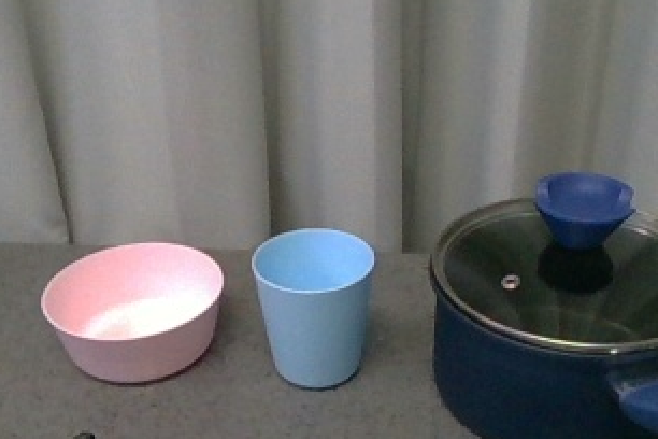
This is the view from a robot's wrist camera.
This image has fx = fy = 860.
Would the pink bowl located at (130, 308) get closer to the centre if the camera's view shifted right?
No.
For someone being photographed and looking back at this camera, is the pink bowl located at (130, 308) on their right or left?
Right.
